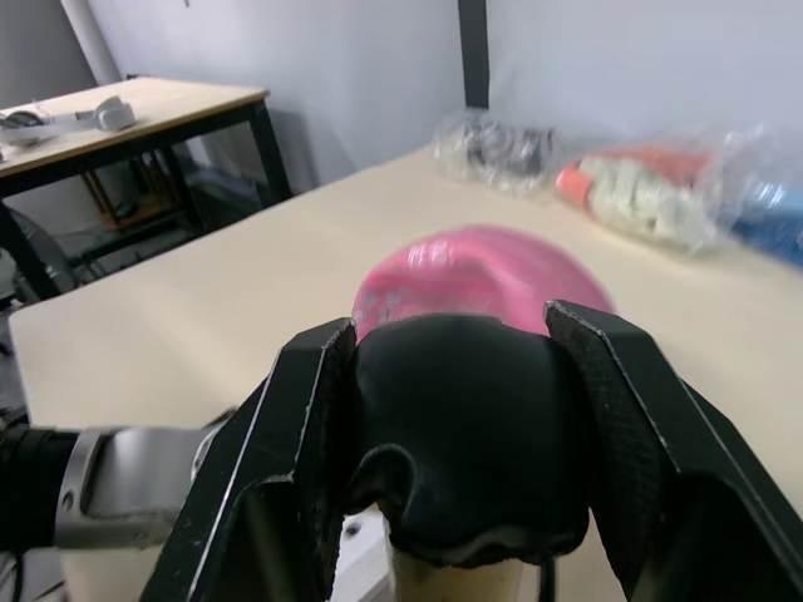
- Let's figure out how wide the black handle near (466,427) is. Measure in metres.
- 0.03 metres
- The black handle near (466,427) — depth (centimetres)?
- 7 centimetres
